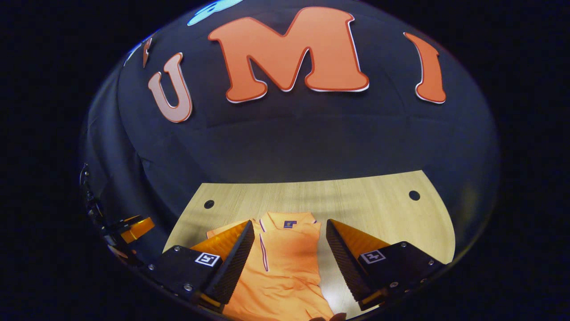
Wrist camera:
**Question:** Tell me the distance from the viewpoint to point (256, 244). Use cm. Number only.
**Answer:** 36.3

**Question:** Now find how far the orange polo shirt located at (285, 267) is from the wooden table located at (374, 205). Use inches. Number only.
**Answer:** 14.1

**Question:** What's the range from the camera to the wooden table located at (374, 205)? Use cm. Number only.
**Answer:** 40.3

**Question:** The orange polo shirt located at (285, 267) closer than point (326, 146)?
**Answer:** Yes.

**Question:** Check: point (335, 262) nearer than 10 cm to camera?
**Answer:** No.

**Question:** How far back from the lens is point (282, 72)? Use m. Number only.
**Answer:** 0.268

